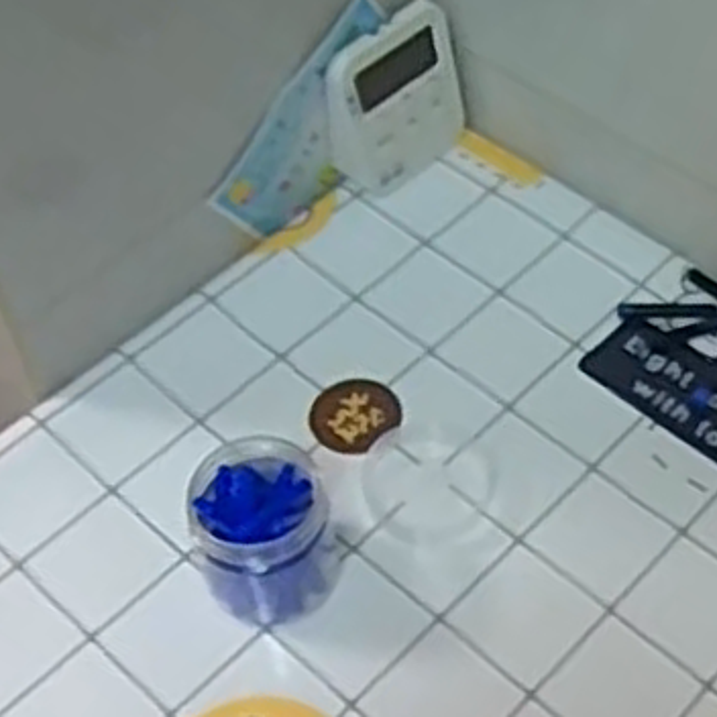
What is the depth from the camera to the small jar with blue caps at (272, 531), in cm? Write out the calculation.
Edge pixels: (262, 436), (264, 627)
Physical size across the line of sight ≈ 7.3 cm
Apparent size = √((264 - 262)² + (627 - 436)²) = 191 px
Focal length ≈ 1340 px
Depth = focal length · physical size / apparent size = 1340 · 7.3 / 191 = 51.2 cm
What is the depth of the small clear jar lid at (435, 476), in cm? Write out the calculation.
Edge pixels: (360, 483), (492, 483)
Physical size across the line of sight ≈ 5.6 cm
Apparent size = 492 - 360 = 132 px
Depth = focal length · physical size / apparent size = 1340 · 5.6 / 132 = 56.8 cm
